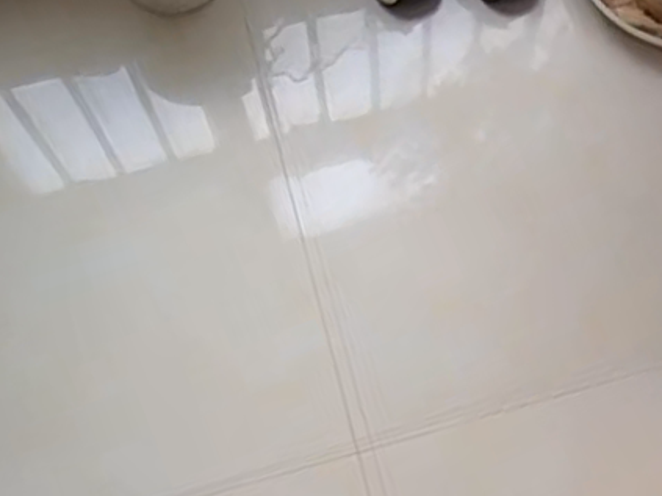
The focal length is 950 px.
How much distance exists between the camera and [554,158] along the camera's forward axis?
4.441 feet

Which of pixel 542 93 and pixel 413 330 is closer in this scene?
pixel 413 330

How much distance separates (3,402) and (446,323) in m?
0.547

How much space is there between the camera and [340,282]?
129.4 cm

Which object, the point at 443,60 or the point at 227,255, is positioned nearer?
the point at 227,255

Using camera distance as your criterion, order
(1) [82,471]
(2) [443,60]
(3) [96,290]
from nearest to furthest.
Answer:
(1) [82,471] < (3) [96,290] < (2) [443,60]

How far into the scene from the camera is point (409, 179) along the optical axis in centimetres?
211.6

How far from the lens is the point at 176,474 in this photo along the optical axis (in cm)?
110.9

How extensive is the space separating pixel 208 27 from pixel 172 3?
6.7 cm

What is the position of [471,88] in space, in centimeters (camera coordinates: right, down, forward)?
(32.9, -37.4, 219.0)

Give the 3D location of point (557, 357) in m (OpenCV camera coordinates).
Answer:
(0.280, 0.135, 1.158)

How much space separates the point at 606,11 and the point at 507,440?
61.2 centimetres

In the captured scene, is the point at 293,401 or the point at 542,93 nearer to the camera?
the point at 293,401

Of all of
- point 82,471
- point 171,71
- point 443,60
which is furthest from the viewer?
point 443,60

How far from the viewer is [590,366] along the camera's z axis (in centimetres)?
113.2

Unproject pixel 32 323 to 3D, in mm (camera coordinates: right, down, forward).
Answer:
(-374, 94, 1229)

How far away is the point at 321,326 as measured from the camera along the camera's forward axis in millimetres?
1242

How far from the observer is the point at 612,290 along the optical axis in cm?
121.6

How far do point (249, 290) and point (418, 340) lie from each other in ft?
0.792

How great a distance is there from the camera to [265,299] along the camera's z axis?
127.4cm

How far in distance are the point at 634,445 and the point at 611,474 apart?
4.5cm

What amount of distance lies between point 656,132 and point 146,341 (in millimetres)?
752

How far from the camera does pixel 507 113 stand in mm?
2105
